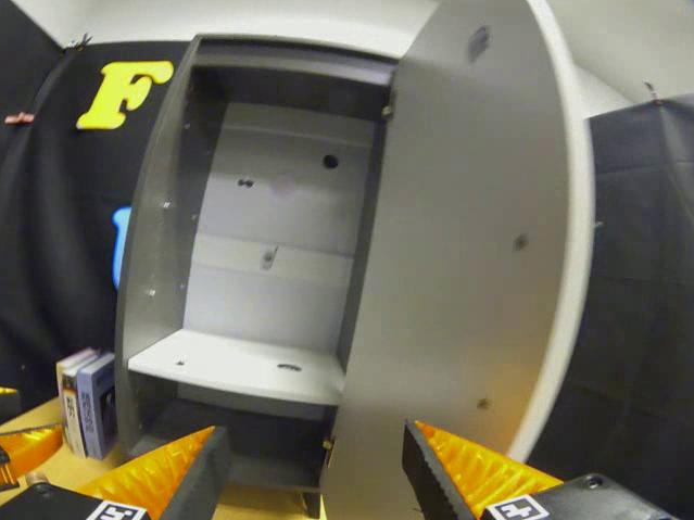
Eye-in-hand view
Measured from the camera, the closer of pixel 169,134 and pixel 219,423 is pixel 169,134.
Measured from the camera, the closer of pixel 344,143 and pixel 215,425 is pixel 215,425.
Measured from the camera, the closer of pixel 207,392 and pixel 398,101 is pixel 398,101.
The distance from pixel 215,425 to pixel 169,134 is 65.0 cm.
Pixel 392,389 is at a depth of 31.5 cm.
